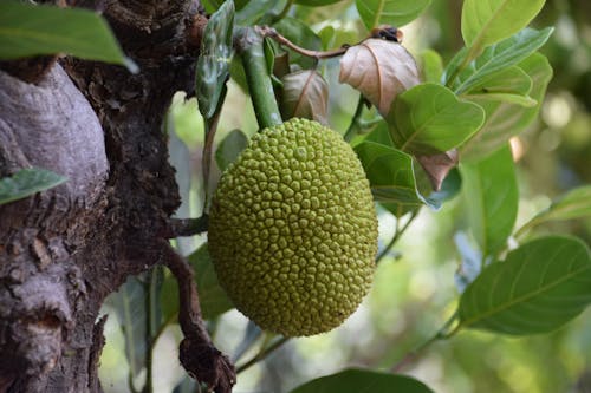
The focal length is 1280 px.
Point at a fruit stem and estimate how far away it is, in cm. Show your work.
Position in the image: (258, 77)
Opposite edges: (244, 27), (271, 125)
Span in pixels = √((271 - 244)² + (125 - 27)²) = 102 px
True span ≈ 11.1 cm
Depth = focal length · true span / span in pixels = 1280 · 11.1 / 102 = 139.3 cm
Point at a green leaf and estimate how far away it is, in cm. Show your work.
Position in the image: (491, 200)
Opposite edges: (489, 254), (493, 154)
Span in pixels = √((493 - 489)² + (254 - 154)²) = 100 px
True span ≈ 14.6 cm
Depth = focal length · true span / span in pixels = 1280 · 14.6 / 100 = 186.9 cm
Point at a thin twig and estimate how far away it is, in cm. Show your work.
Position in the image: (298, 48)
Opposite edges: (255, 30), (342, 54)
Span in pixels = √((342 - 255)² + (54 - 30)²) = 90 px
True span ≈ 9.9 cm
Depth = focal length · true span / span in pixels = 1280 · 9.9 / 90 = 140.8 cm
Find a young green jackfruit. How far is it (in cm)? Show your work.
Position in the image: (296, 230)
Opposite edges: (293, 119), (296, 334)
Span in pixels = √((296 - 293)² + (334 - 119)²) = 215 px
True span ≈ 22.3 cm
Depth = focal length · true span / span in pixels = 1280 · 22.3 / 215 = 132.8 cm
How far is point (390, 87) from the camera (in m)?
1.401
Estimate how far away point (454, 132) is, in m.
1.405
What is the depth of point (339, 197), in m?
1.326
